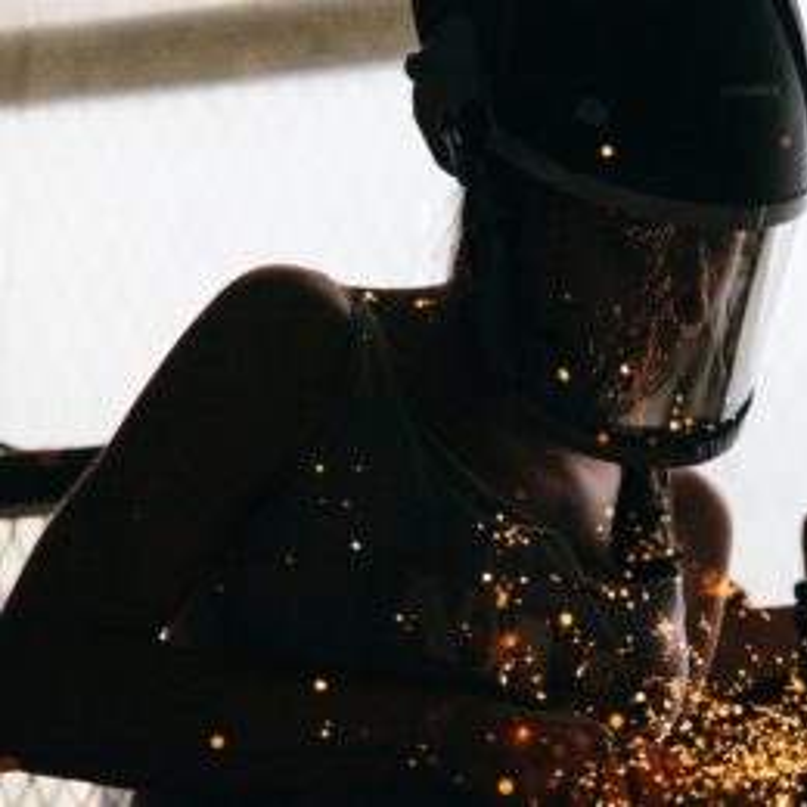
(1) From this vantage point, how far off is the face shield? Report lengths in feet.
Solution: 7.5 ft
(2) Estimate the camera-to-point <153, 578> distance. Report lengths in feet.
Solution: 7.1 ft
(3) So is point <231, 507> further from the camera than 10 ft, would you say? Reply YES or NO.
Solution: NO
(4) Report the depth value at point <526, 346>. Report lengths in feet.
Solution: 7.5 ft
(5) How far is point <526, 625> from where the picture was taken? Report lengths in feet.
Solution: 7.6 ft
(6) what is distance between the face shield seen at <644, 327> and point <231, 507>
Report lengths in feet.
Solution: 1.1 ft
